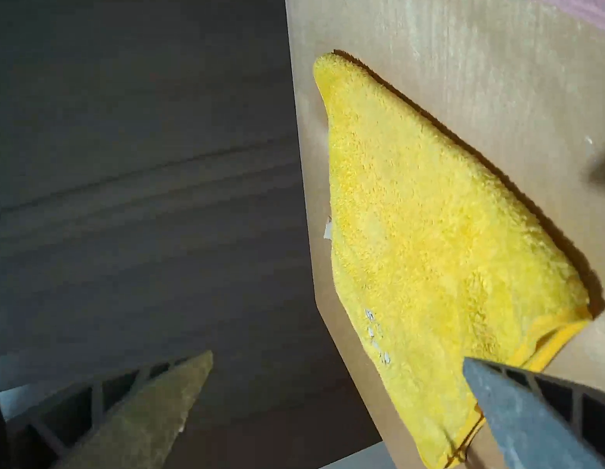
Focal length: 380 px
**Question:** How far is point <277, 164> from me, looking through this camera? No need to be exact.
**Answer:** Approximately 47in.

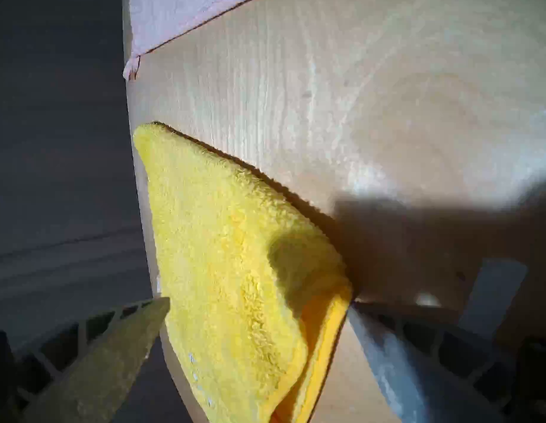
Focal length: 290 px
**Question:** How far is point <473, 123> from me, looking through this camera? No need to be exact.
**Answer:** Approximately 3in.

